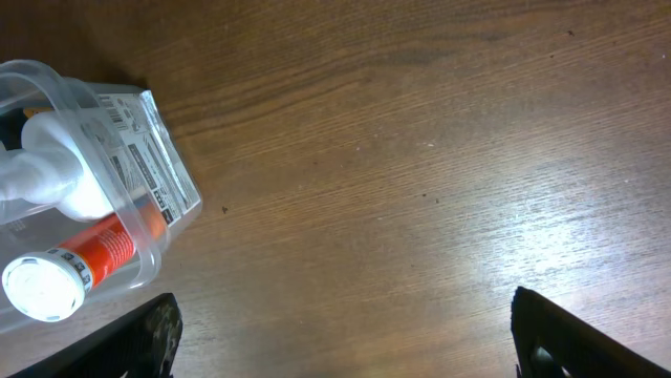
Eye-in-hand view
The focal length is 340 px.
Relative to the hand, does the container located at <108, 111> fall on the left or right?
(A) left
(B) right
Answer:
A
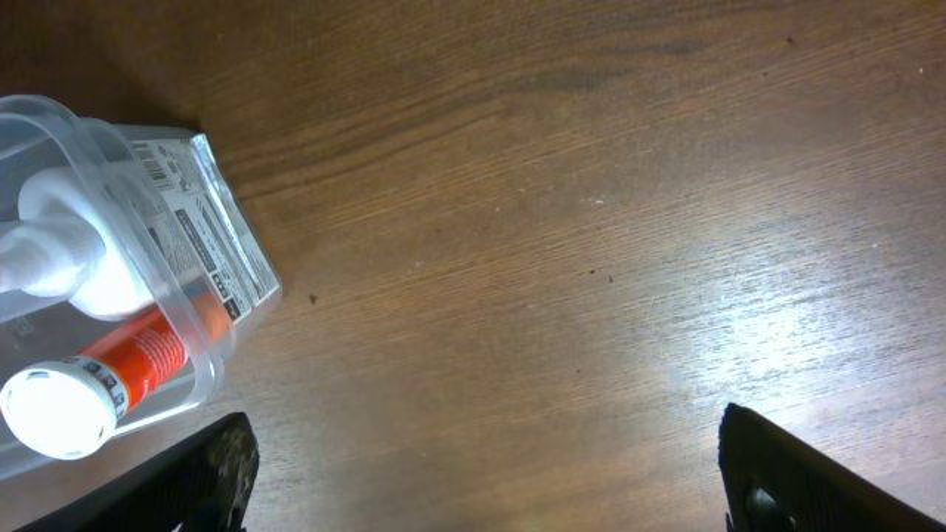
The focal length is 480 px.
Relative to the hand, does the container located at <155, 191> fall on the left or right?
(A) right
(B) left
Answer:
B
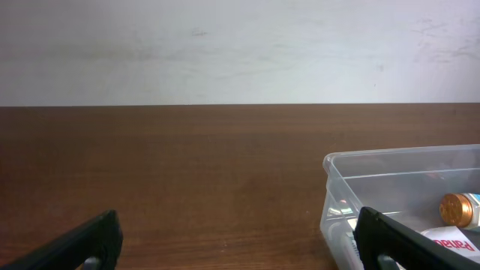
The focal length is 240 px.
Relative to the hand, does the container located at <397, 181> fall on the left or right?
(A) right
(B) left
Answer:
A
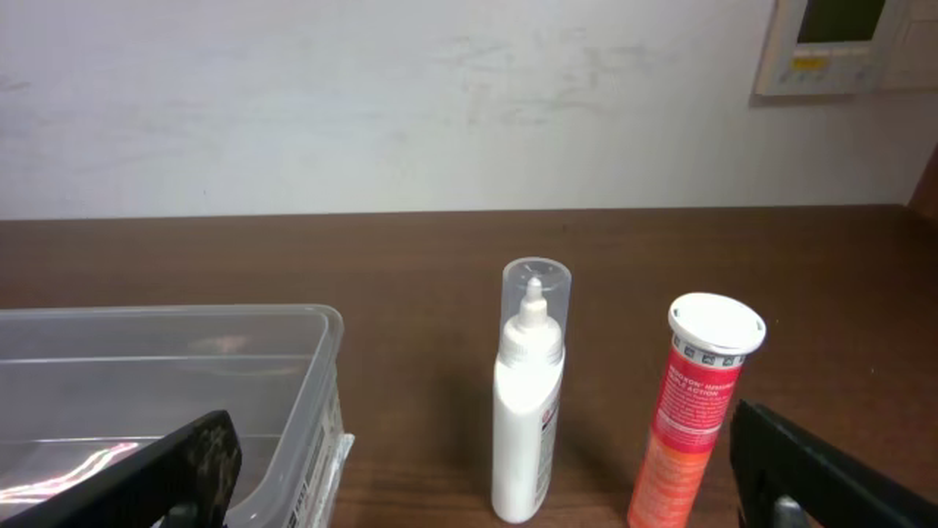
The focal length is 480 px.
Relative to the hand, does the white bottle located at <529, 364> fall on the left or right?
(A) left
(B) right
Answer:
B
